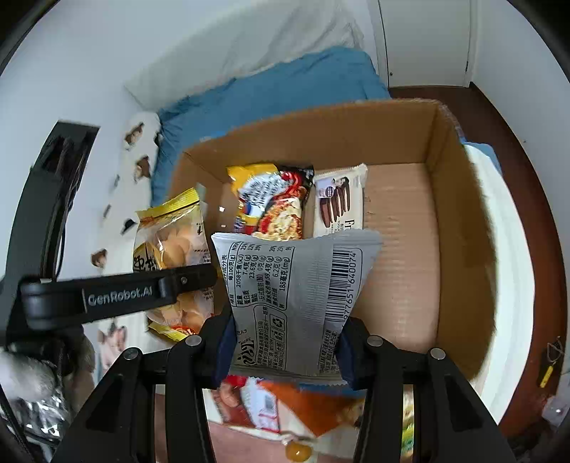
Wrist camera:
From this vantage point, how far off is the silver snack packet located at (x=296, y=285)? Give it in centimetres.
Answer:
It's about 9.5 cm away.
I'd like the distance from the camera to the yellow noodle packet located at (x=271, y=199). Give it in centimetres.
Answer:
25.9 cm or so.
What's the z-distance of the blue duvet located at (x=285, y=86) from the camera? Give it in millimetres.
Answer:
Depth: 866 mm.
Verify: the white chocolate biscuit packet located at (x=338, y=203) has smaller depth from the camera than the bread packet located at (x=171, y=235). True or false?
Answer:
False.
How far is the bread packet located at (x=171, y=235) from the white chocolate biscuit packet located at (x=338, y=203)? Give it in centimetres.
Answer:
roughly 17.1 cm
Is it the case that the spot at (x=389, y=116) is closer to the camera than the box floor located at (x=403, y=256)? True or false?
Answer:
True.
